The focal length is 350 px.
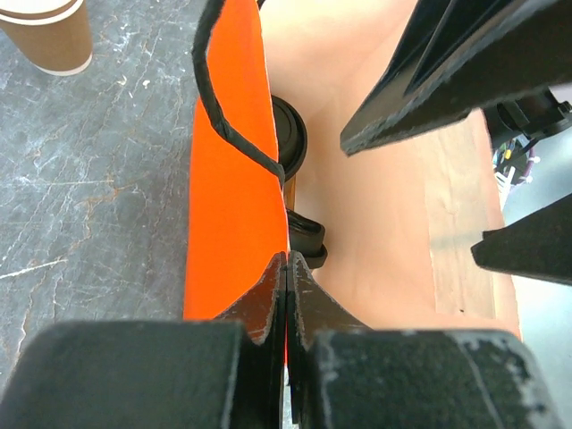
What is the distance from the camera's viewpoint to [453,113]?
0.270ft

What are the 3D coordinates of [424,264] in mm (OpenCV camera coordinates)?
(82, 30, 215)

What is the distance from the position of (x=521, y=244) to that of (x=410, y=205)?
3.38 inches

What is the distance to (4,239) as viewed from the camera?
32.1 cm

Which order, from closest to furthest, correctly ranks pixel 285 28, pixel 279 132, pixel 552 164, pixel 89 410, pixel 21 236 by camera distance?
pixel 89 410 < pixel 285 28 < pixel 279 132 < pixel 21 236 < pixel 552 164

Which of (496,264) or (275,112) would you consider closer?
(496,264)

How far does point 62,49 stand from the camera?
0.331 m

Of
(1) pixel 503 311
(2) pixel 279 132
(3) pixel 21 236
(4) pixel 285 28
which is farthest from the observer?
(3) pixel 21 236

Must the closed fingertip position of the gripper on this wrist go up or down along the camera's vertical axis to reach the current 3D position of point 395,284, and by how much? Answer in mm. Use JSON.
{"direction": "down", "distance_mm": 28}

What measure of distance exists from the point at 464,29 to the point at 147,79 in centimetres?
39.1

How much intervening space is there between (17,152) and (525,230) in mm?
423

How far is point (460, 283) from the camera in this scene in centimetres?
19.2

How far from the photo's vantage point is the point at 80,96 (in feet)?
1.223

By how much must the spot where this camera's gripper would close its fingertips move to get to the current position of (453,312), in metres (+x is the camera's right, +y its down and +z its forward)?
(0.093, 0.036, 0.047)

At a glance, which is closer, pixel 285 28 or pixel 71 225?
pixel 285 28

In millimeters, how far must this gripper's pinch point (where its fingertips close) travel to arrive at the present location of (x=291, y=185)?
223

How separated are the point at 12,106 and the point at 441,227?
0.415 meters

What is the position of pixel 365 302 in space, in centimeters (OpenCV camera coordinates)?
(5.6, 6.4, 26.0)

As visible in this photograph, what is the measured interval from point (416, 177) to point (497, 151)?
40.2 centimetres

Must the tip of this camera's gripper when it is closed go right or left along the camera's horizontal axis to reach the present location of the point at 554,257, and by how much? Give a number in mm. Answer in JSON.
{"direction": "right", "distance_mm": 100}

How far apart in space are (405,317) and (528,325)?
0.356 meters

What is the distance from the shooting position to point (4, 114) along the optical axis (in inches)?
13.65

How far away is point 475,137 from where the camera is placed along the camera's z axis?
0.186 metres

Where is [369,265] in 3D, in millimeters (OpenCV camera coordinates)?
(58, 37, 259)

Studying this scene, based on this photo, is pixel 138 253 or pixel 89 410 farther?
pixel 138 253

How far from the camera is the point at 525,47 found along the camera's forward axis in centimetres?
6.2

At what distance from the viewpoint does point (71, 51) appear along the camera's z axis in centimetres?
34.1
